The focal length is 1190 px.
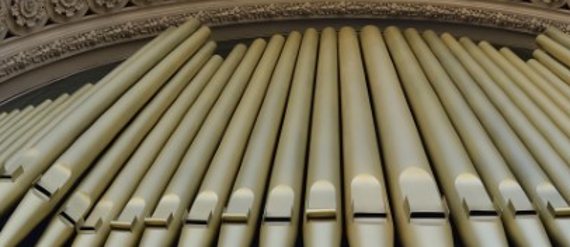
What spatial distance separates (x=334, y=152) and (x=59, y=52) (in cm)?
217

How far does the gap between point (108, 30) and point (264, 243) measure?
9.36 ft

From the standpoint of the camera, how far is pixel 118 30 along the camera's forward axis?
6.99 m

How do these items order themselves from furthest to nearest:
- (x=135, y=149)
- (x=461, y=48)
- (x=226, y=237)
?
1. (x=461, y=48)
2. (x=135, y=149)
3. (x=226, y=237)

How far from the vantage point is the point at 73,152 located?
521 centimetres

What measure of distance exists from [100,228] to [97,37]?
2.45 m

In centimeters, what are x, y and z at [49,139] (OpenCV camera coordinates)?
(-104, 7, 533)

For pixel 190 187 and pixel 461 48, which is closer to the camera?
pixel 190 187

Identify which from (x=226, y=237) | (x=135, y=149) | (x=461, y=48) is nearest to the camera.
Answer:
(x=226, y=237)

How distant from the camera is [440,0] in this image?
744 cm

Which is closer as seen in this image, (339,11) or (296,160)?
(296,160)

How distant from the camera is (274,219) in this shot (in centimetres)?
458

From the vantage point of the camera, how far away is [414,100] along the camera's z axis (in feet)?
19.5

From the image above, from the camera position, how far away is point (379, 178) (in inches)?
190

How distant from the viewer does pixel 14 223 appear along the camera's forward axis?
4695 mm

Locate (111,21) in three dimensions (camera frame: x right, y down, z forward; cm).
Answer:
(-100, -59, 703)

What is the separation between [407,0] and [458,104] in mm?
1772

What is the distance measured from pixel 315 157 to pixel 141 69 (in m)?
1.50

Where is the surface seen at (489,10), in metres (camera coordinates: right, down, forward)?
(1.25, -0.69, 7.31)

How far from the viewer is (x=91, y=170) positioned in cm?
521

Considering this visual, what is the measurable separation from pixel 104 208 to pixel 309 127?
51.7 inches

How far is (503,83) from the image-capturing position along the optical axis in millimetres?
6229

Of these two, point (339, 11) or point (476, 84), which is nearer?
point (476, 84)
